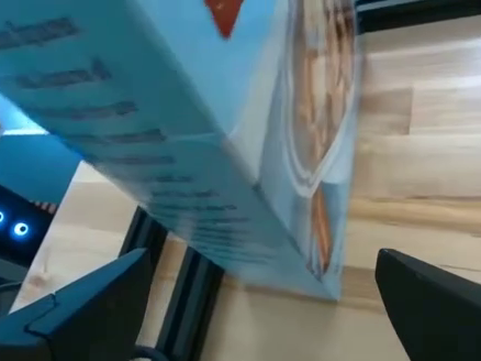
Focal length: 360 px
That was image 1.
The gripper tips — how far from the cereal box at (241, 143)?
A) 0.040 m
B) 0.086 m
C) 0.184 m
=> A
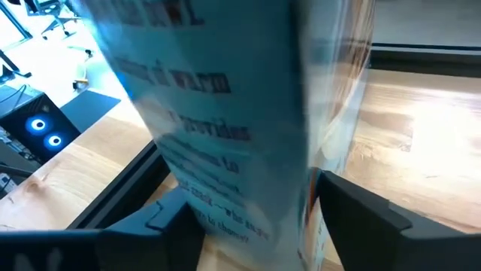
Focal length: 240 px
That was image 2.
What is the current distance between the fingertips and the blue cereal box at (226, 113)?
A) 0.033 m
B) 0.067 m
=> B
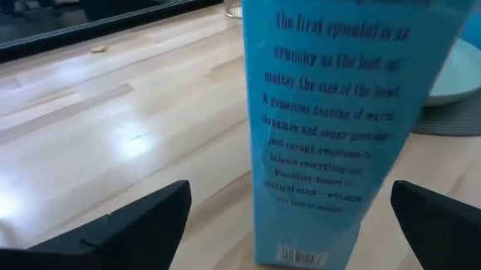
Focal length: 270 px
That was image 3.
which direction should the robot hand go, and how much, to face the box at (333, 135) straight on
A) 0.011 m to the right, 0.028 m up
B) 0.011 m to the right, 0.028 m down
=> A
